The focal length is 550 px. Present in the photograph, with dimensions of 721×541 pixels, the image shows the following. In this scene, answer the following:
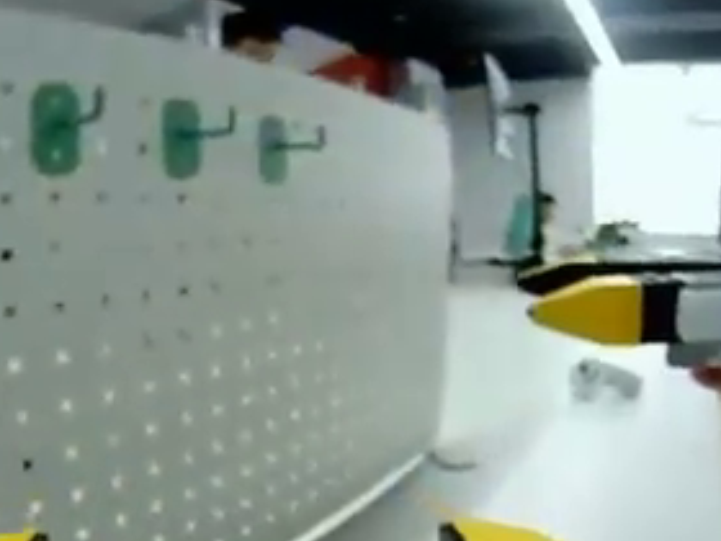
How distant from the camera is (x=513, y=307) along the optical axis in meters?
1.619

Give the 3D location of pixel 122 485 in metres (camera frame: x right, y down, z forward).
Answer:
(-0.128, 0.121, 0.266)

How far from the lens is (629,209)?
4571 mm

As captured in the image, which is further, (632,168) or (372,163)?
(632,168)

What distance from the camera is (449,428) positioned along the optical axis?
696 millimetres

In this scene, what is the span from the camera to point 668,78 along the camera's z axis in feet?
14.082

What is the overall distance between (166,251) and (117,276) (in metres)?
0.034

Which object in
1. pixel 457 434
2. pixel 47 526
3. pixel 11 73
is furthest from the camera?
pixel 457 434

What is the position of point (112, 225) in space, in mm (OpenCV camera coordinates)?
(-124, -23, 253)

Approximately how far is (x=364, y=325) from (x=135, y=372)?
0.227 m

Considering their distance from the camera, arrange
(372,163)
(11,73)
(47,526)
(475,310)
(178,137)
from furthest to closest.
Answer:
(475,310), (372,163), (178,137), (47,526), (11,73)

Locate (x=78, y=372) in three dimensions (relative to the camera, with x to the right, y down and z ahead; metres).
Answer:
(-0.138, 0.051, 0.241)

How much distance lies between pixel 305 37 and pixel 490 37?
1642mm

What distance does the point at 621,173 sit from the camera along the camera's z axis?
15.242ft

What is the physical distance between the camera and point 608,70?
4629 millimetres

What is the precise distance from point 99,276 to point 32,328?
0.145 ft

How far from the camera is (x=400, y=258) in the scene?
1.671ft

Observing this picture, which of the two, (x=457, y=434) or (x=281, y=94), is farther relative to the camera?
(x=457, y=434)

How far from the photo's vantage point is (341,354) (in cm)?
43.6

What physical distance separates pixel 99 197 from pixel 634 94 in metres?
5.334

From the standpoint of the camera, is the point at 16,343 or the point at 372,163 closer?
the point at 16,343

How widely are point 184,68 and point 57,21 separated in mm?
83

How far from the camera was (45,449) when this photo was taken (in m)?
0.225
